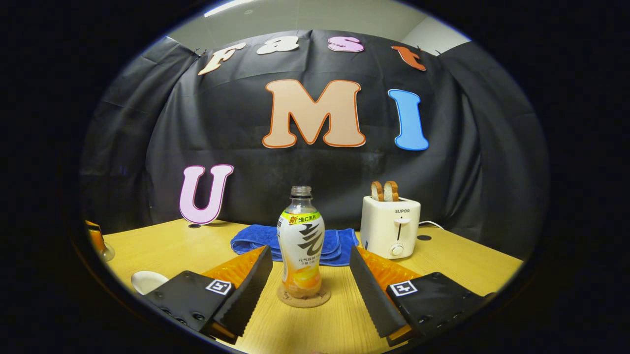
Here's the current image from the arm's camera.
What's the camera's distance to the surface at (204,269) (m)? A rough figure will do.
0.24 meters, roughly.
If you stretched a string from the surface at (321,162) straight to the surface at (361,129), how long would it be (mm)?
It comes to 225 millimeters.
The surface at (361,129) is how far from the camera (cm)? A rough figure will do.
58 centimeters from the camera.
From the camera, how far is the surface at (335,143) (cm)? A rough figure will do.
About 58 centimeters.
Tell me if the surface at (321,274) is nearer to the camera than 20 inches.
Yes.
